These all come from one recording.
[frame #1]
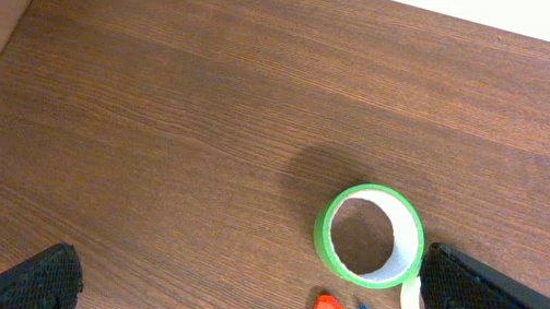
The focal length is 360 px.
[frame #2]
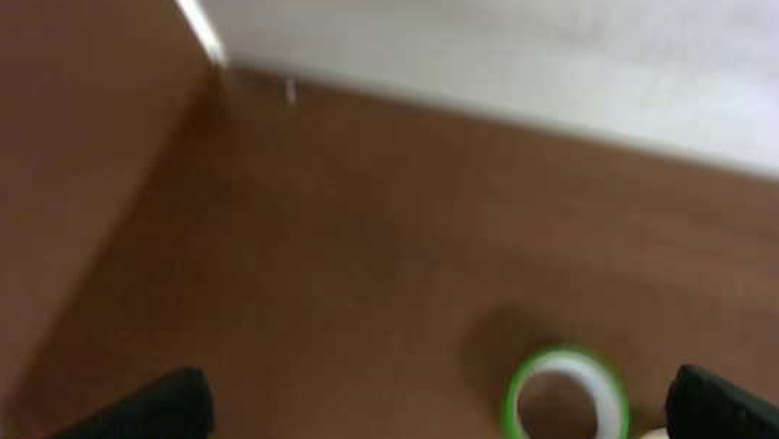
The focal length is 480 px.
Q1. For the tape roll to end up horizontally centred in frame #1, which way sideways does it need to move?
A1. Left.

